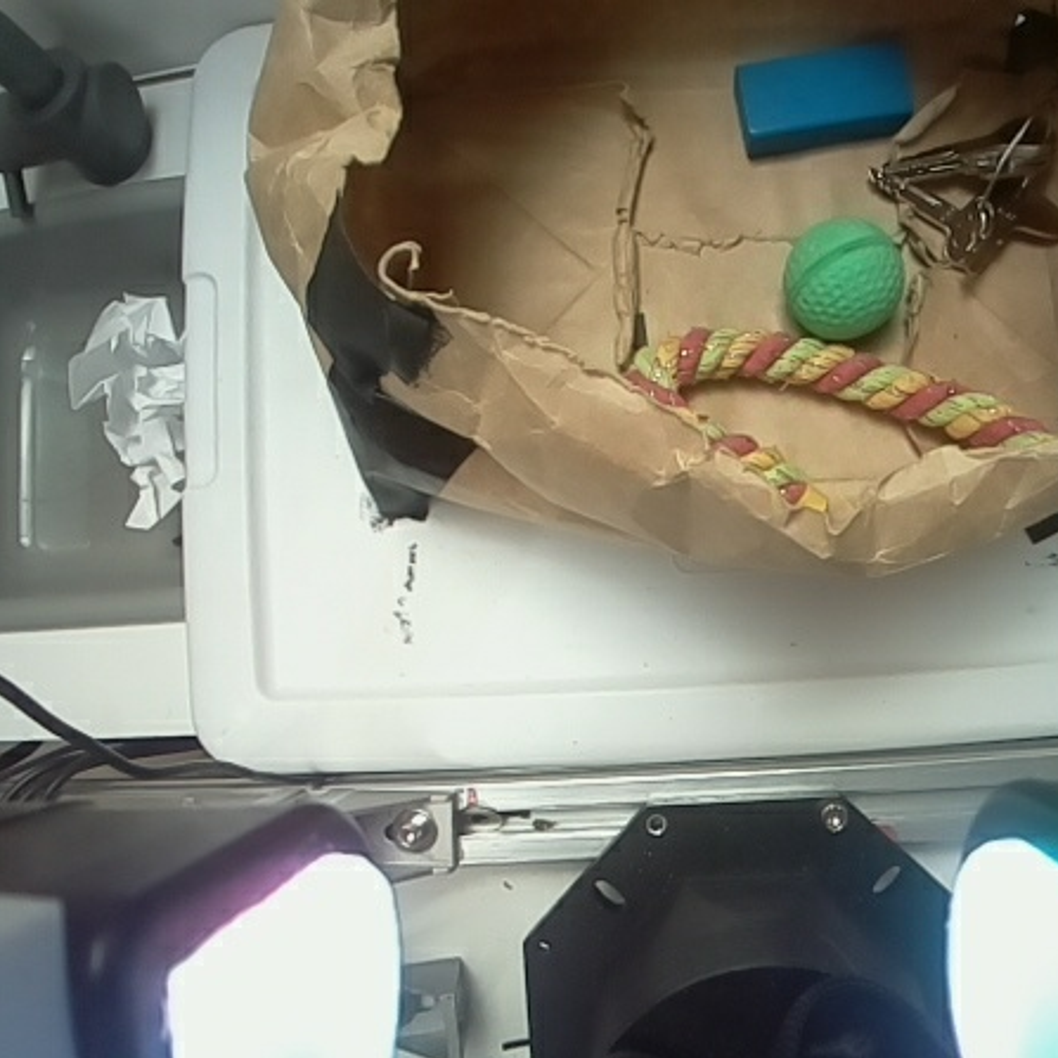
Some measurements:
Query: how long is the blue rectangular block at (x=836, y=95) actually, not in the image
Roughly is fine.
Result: Maybe 6 cm.
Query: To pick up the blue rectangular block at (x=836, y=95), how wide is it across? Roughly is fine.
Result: About 3 cm across.
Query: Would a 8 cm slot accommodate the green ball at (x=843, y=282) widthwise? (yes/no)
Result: Yes.
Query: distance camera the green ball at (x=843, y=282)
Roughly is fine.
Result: 25 cm from the camera.
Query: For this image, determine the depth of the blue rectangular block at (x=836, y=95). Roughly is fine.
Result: 28 cm from the camera.
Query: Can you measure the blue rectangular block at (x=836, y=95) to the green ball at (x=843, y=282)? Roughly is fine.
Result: Around 8 cm.
